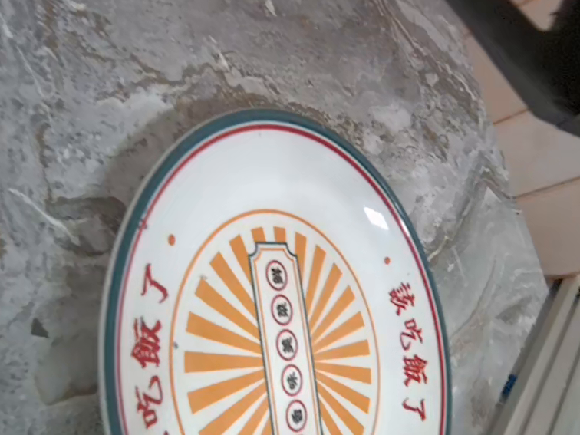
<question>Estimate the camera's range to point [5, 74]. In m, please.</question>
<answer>0.15 m</answer>
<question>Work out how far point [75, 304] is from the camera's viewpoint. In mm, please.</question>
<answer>147 mm</answer>
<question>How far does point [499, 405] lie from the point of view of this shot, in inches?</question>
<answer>13 in</answer>
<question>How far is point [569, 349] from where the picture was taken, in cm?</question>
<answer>43 cm</answer>
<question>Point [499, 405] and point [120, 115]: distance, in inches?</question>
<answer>11 in</answer>
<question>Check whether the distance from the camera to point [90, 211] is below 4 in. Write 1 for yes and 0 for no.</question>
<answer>0</answer>
